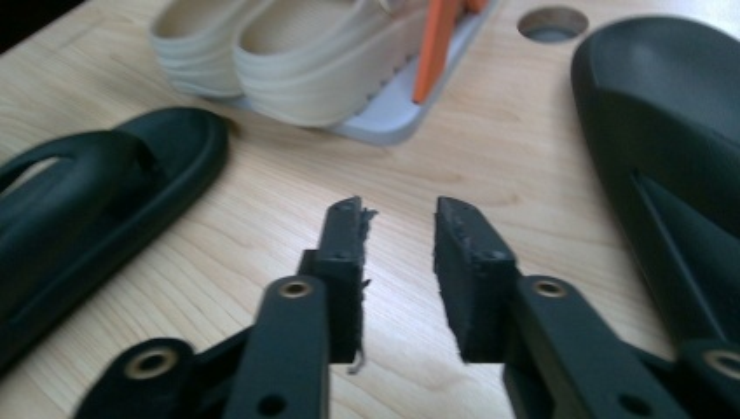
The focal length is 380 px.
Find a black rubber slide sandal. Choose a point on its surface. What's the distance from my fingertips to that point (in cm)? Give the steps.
Where the fingertips would meet: at (399, 231), depth ≈ 11.2 cm
Black rubber slide sandal: at (124, 177), depth ≈ 21.3 cm
Forward = object depth − fingertip depth = 21.3 − 11.2 = 10.1 cm
Right of the fingertips ≈ -14.7 cm
Down from the fingertips ≈ -2.5 cm
Distance = √(forward² + right² + down²) = √(10.1² + (-14.7)² + (-2.5)²) = 18.0 cm
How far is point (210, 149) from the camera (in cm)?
25.1
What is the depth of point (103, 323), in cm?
21.1
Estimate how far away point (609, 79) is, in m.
0.208
